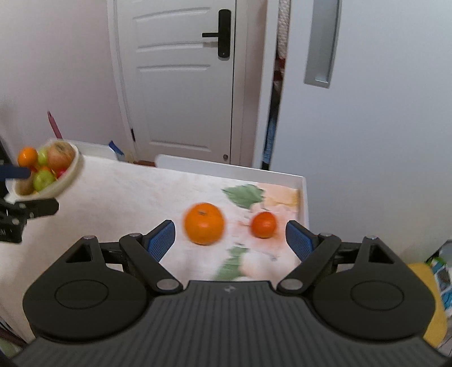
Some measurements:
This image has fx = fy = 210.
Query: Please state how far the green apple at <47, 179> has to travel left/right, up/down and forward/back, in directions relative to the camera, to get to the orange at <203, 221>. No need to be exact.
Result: 0.33 m right, then 0.05 m down, then 0.04 m back
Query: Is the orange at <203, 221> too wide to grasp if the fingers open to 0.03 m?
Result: yes
